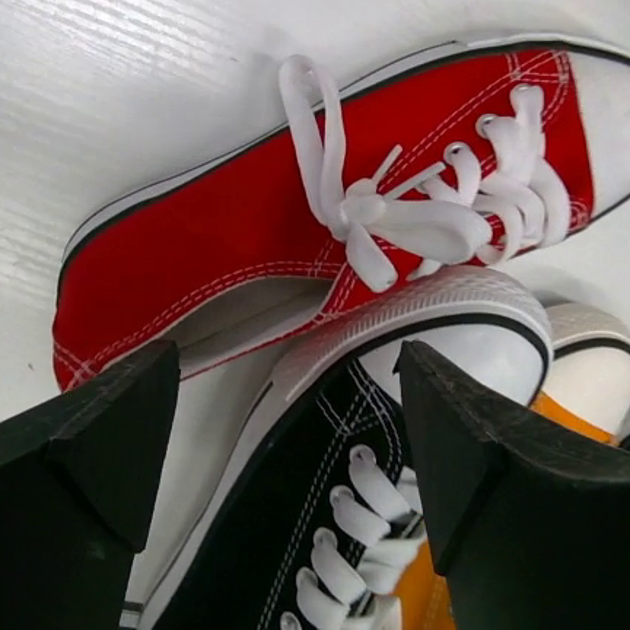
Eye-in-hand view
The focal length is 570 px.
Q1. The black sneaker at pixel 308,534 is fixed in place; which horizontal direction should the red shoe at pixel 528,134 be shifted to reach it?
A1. Left

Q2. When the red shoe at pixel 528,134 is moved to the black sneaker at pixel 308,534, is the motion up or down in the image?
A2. Down

